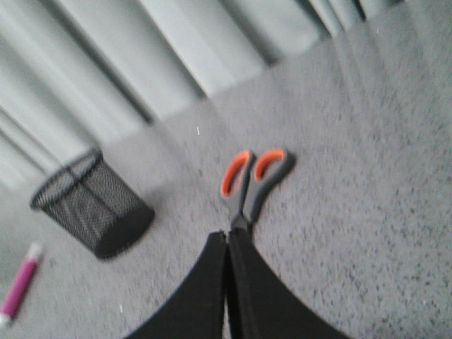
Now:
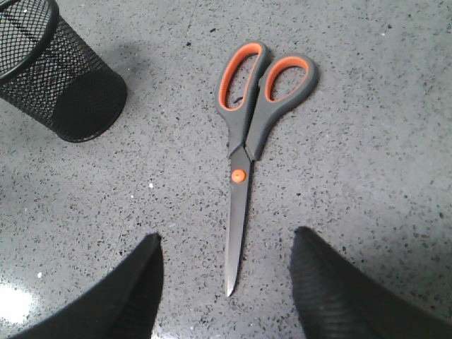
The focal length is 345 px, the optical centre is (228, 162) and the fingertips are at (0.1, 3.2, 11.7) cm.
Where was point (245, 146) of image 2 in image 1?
[243, 214]
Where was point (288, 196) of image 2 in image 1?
[282, 240]
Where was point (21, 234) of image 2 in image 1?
out of view
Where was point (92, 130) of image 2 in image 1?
[124, 242]
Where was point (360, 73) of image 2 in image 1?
[325, 147]
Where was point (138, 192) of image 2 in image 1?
[157, 279]
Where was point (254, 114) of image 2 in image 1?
[247, 192]
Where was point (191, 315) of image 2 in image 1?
out of view
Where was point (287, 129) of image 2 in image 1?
[276, 196]
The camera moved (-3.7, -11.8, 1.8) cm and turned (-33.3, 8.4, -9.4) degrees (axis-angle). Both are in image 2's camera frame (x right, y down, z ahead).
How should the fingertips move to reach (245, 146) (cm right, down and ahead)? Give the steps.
Match in image 1: (243, 214)
Lens distortion: small
Without the rotation = (243, 214) rotated by (33.3, -8.4, 9.4) degrees = (199, 1)
Disparity in y = 1 - 146 = -145 px
Pixels from centre = 1 - 162 = -161 px
Depth = (focal length * move down - pixels from centre * move ahead) / disparity = (345 * (-11.8) - (-161) * 1.8) / (-145) = (-4071 - (-289.8)) / (-145) = -3781.2 / (-145) = 26.1 cm
Right of the camera = (x - centre x) * depth / focal length = (245 - 228) * 26.1 / 345 = 1.3 cm
Down from the camera = (y - centre y) * depth / focal length = (146 - 162) * 26.1 / 345 = -1.2 cm
Offset = (right, down, depth) - fingertips = (1.3, -1.2, 26.1) - (0.1, 3.2, 11.7) = (1.2, -4.4, 14.4) cm
Between the fingers? no
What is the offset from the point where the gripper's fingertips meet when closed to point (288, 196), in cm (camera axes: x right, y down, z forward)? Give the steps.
Match in image 1: (282, 240)
Lens distortion: small
Without the rotation = (282, 240) rotated by (33.3, -8.4, 9.4) degrees = (234, 37)
Disparity in y = 37 - 196 = -159 px
Pixels from centre = 37 - 162 = -125 px
Depth = (focal length * move down - pixels from centre * move ahead) / disparity = (345 * (-11.8) - (-125) * 1.8) / (-159) = (-4071 - (-225)) / (-159) = -3846 / (-159) = 24.2 cm
Right of the camera = (x - centre x) * depth / focal length = (288 - 228) * 24.2 / 345 = 4.2 cm
Down from the camera = (y - centre y) * depth / focal length = (196 - 162) * 24.2 / 345 = 2.4 cm
Offset = (right, down, depth) - fingertips = (4.2, 2.4, 24.2) - (0.1, 3.2, 11.7) = (4.1, -0.8, 12.5) cm
Between the fingers? no
